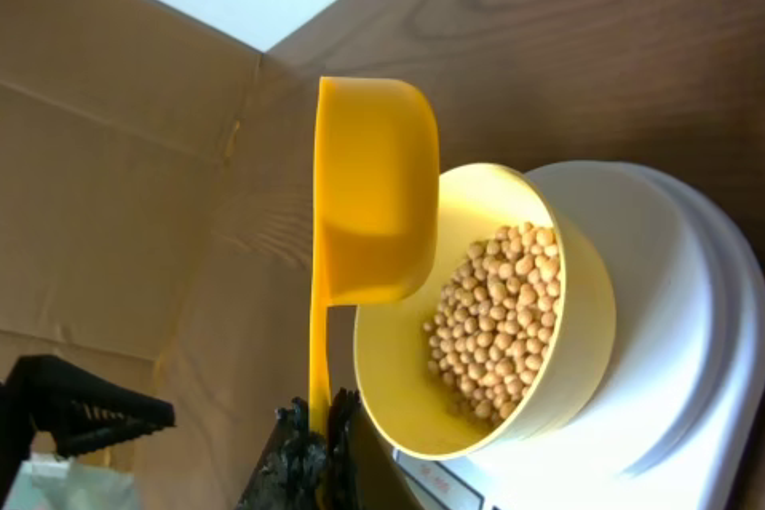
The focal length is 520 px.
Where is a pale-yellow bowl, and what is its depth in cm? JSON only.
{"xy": [492, 200], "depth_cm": 22.4}
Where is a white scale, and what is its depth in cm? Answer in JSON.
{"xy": [612, 483], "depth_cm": 18.6}
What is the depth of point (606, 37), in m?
0.28
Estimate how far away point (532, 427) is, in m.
0.18
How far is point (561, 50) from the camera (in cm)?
30.4
